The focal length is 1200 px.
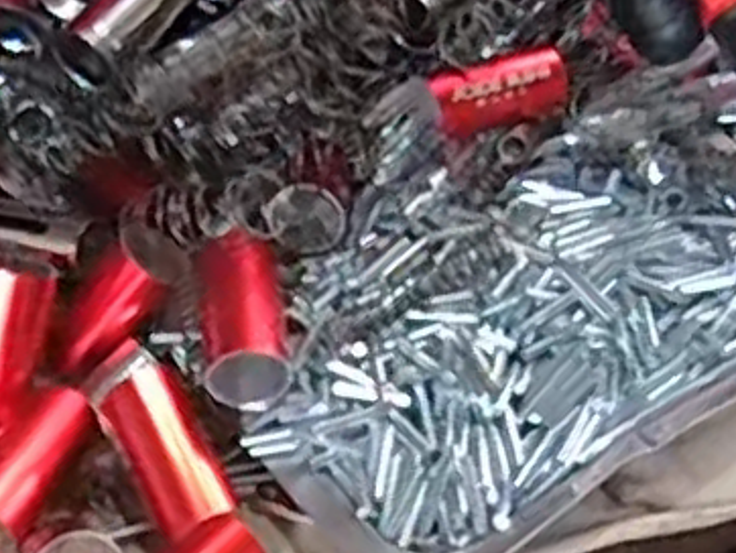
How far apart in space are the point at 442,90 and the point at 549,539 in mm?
181

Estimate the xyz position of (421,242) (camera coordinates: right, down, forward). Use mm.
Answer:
(21, -13, 471)

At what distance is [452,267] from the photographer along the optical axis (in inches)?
18.10

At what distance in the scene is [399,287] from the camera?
454 millimetres

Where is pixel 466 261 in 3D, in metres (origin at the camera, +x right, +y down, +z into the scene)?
(0.038, -0.006, 0.461)

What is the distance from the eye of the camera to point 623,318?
17.87 inches

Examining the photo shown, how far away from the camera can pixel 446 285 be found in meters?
0.455

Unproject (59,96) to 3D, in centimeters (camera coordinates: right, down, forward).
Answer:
(-12.9, -7.6, 51.7)

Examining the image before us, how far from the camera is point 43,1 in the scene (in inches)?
20.19

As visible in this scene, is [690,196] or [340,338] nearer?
[340,338]

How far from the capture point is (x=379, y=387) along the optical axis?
43.2 cm

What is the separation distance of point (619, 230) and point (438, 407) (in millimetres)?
114

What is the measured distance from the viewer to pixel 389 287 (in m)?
0.455

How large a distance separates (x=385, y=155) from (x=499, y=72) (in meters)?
0.058

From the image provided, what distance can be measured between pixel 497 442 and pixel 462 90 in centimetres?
14.5

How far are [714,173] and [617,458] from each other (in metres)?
0.162

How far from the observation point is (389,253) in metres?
0.470

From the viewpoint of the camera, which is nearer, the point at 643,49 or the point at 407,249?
the point at 407,249

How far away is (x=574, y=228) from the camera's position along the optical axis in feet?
1.586

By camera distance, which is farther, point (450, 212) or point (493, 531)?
point (450, 212)

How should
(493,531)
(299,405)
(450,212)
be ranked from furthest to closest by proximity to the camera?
(450,212) > (299,405) > (493,531)

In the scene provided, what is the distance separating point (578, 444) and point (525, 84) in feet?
0.509

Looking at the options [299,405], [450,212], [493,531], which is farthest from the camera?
[450,212]
